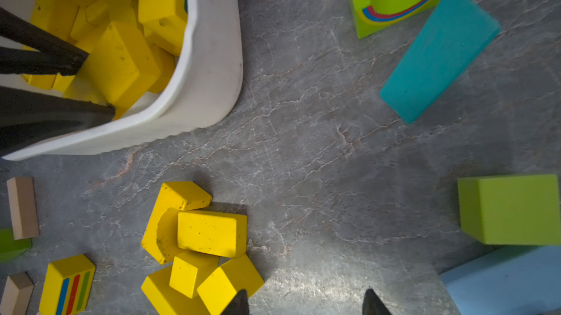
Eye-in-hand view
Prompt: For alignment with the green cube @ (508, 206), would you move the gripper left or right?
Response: right

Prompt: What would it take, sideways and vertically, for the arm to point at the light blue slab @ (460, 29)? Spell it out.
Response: right by seventy-three millimetres; up by one hundred four millimetres

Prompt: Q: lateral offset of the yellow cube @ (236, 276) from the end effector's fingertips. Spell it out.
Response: left by fifty millimetres

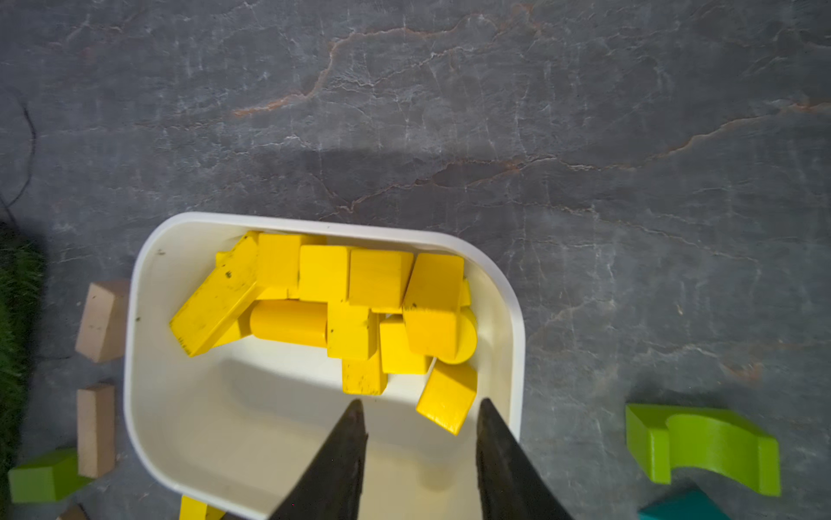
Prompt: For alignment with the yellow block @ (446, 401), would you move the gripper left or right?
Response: right

